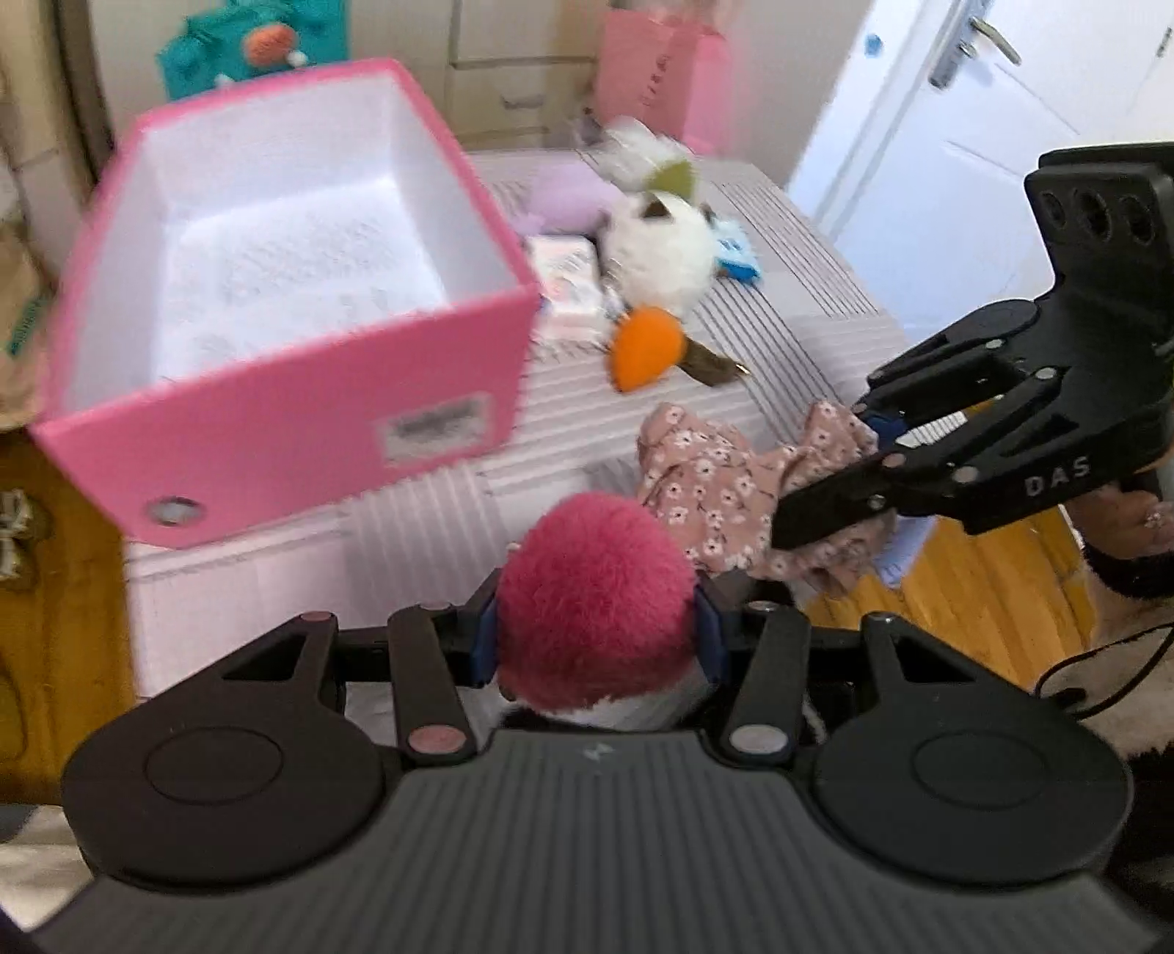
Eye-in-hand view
Operator: Is the pink box @ <299, 306> neither left of the centre nor in the exact middle of the photo?
Robot: no
Operator: Suppose you stand behind the camera facing the same way. Which shoulder, right or left, is the pink box @ <299, 306> closer to?
Robot: left
